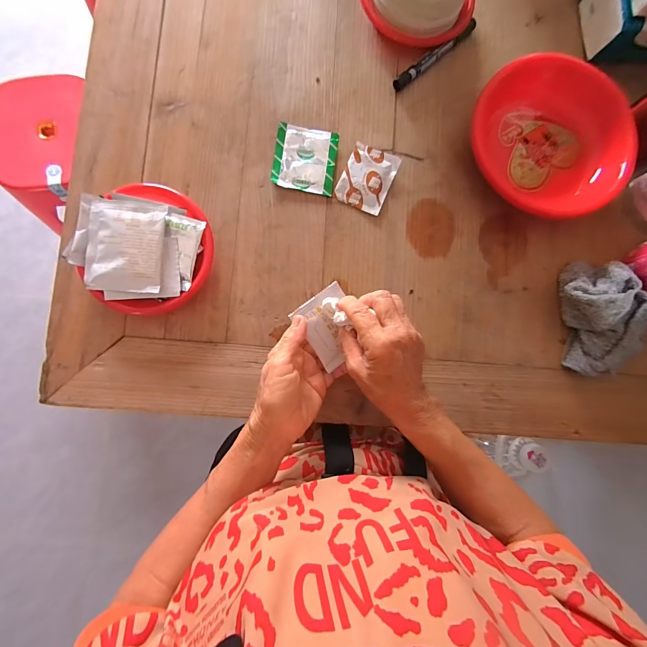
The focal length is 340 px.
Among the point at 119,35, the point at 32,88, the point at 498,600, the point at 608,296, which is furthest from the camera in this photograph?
the point at 32,88

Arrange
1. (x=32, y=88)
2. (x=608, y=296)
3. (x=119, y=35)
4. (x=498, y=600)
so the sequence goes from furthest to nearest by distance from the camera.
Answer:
(x=32, y=88), (x=119, y=35), (x=608, y=296), (x=498, y=600)

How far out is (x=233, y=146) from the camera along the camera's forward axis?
0.408 meters

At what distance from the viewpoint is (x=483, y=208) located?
0.417 m

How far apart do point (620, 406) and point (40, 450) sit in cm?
153.2

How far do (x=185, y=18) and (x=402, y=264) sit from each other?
1.334ft

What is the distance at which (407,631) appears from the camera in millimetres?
182

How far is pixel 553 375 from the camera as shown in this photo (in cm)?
40.4

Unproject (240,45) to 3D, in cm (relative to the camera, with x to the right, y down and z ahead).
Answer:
(-10.3, -34.6, 42.1)

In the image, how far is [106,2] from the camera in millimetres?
417

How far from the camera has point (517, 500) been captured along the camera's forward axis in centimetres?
31.0

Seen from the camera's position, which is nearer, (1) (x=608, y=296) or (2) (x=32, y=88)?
(1) (x=608, y=296)

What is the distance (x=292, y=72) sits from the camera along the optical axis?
42.2 cm

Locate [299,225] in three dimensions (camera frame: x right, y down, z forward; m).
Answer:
(-0.029, -0.118, 0.406)

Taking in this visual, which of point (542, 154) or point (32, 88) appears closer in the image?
point (542, 154)

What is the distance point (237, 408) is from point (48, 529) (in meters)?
1.241

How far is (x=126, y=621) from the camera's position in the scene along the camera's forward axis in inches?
9.48

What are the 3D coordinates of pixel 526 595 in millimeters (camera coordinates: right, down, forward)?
(136, 182, 226)

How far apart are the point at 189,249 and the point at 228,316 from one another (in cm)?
8.5

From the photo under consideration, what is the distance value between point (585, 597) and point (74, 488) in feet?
4.606

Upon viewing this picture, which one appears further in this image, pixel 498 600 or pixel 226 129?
pixel 226 129

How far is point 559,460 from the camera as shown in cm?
87.9

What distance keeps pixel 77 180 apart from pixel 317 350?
13.67 inches
